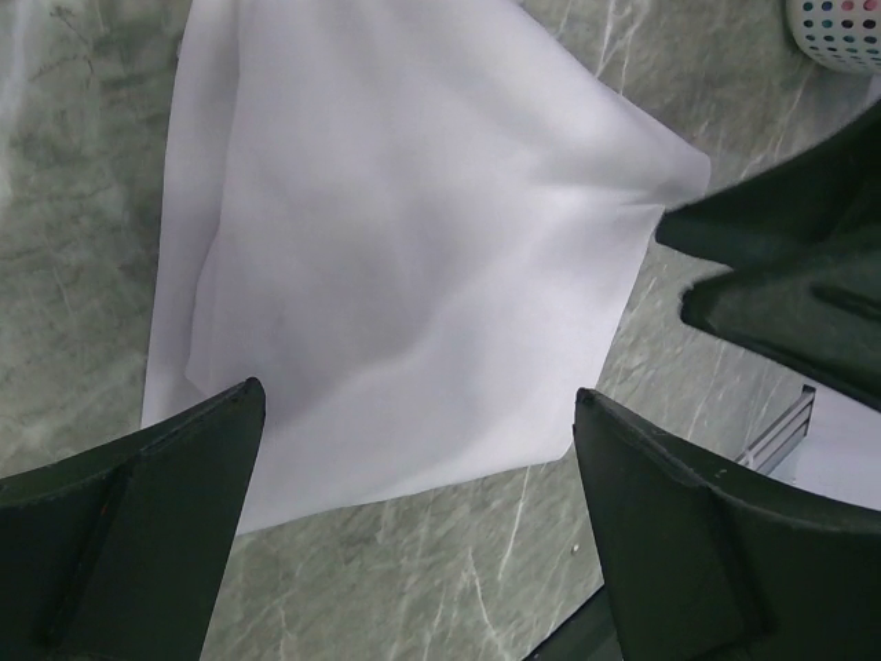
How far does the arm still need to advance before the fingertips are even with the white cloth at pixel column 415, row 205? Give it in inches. 2.9 inches forward.
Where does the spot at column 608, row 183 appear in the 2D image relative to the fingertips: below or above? Above.
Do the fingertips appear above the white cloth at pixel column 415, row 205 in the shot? No.
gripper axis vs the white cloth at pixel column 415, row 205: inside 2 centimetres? yes
